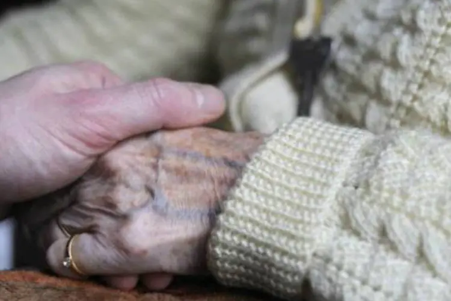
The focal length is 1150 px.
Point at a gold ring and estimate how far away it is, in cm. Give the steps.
Position in the image: (70, 257)
Opposite edges: (70, 236), (76, 273)
Apparent size = √((76 - 70)² + (273 - 236)²) = 37 px
Physical size ≈ 1.9 cm
Depth = focal length × physical size / apparent size = 1150 × 1.9 / 37 = 59.1 cm
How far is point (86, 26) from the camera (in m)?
0.876
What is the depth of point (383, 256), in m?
0.526
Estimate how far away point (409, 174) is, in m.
0.541
